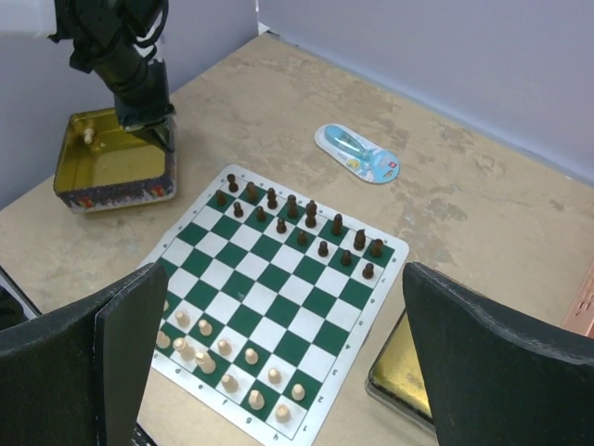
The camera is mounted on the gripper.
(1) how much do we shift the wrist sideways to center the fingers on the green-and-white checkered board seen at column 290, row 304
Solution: 0.5 cm right.
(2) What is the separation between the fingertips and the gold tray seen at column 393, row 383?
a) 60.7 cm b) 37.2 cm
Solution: b
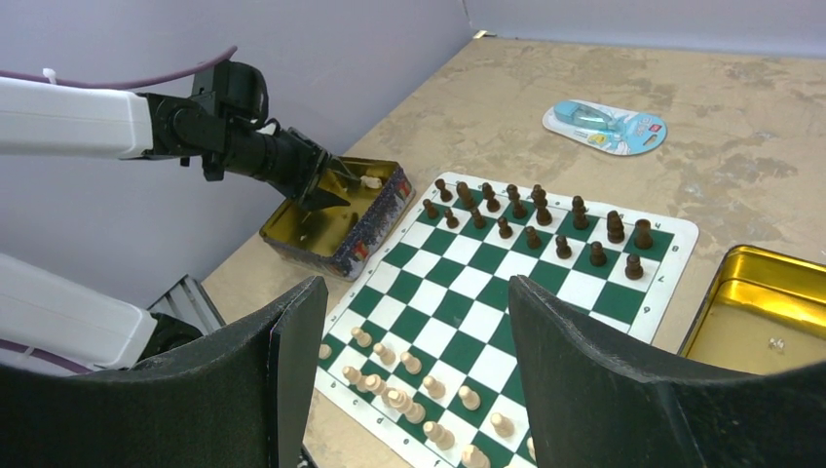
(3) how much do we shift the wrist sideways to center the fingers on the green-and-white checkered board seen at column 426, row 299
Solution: 0.8 cm right.
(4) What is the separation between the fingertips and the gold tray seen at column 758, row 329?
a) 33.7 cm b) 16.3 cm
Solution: a
